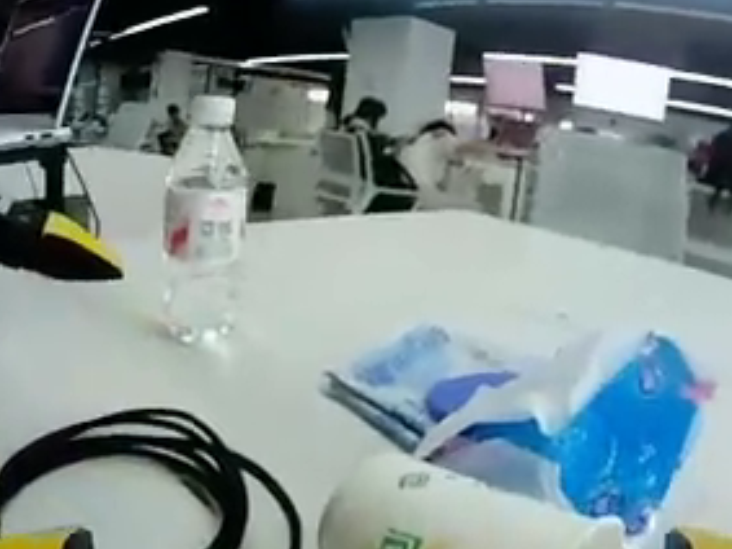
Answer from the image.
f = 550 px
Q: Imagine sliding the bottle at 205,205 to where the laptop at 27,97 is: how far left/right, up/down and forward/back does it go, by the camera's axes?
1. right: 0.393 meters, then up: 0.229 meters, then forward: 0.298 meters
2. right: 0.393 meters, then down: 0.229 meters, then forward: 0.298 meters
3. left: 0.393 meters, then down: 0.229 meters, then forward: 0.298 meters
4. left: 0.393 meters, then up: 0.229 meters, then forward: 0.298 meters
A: 4. left: 0.393 meters, then up: 0.229 meters, then forward: 0.298 meters
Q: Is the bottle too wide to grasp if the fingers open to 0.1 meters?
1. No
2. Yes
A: 1. No
